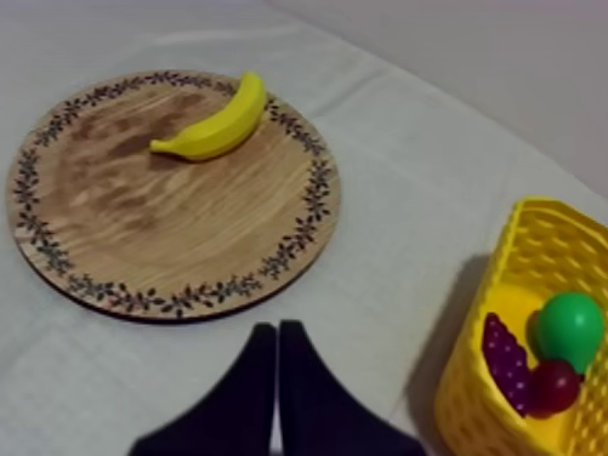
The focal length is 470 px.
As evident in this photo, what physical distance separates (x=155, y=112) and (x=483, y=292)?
0.360 m

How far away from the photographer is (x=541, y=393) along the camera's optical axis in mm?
330

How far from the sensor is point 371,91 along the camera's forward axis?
0.574m

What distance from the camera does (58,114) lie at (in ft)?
1.385

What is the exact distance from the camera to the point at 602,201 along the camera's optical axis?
1.832 feet

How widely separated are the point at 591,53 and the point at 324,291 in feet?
1.499

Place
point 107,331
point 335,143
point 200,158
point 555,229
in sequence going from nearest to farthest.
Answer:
point 107,331
point 555,229
point 200,158
point 335,143

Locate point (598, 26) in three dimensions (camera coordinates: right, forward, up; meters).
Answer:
(0.368, 0.465, 0.252)

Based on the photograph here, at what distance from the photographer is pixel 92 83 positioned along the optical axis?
478 millimetres

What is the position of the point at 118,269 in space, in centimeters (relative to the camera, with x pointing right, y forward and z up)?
(-14.1, 33.8, -3.2)

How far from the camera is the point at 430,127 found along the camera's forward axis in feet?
1.818

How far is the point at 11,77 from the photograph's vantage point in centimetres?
46.1

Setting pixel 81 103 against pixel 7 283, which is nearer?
pixel 7 283

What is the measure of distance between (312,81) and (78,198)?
1.035ft

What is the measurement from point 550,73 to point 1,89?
676 millimetres

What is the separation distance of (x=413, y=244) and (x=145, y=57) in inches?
14.98

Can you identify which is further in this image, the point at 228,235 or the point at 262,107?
the point at 262,107

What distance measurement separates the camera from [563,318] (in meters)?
0.357

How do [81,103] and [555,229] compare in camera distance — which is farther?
[81,103]

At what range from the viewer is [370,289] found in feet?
1.273

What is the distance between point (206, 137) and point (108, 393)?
23.7cm

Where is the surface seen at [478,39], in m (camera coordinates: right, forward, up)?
(0.233, 0.563, 0.252)

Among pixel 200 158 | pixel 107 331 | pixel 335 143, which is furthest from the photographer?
pixel 335 143
